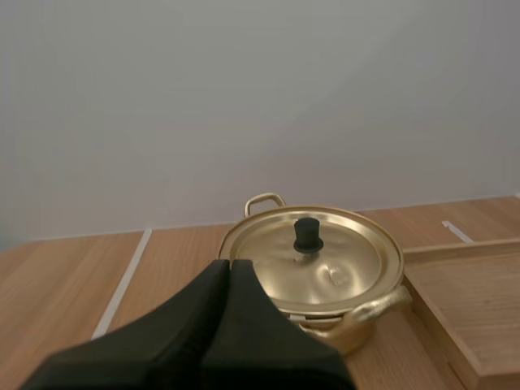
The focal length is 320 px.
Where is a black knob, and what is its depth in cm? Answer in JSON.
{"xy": [306, 234], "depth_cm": 28.2}
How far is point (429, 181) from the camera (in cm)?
50.7
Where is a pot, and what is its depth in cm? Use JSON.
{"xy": [325, 312], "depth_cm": 22.1}
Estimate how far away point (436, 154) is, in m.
0.489
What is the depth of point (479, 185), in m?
0.518
